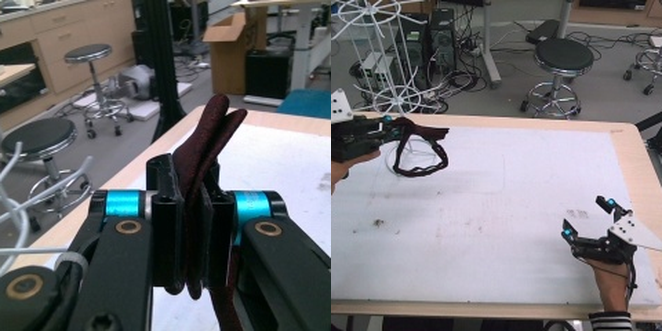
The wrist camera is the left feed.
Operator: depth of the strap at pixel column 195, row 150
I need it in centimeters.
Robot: 9.7
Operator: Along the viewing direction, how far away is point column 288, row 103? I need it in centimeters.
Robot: 175.2
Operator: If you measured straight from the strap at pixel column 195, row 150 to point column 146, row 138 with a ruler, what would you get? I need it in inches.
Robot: 77.8
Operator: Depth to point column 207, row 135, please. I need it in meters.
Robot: 0.095
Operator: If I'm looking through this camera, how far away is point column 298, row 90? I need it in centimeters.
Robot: 188.7
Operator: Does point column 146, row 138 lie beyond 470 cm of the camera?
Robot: No.
